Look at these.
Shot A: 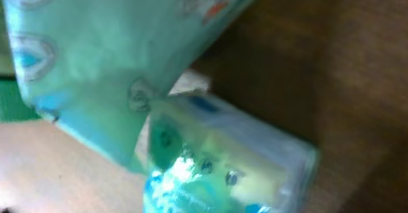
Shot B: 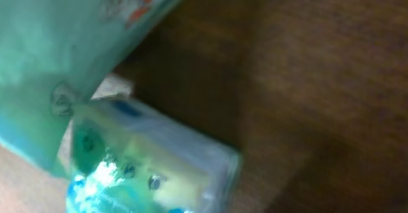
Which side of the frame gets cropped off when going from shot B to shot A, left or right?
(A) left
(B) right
(B)
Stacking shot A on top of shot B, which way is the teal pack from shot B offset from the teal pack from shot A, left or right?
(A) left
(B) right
(A)
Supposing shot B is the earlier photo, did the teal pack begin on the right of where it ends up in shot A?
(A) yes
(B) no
(B)
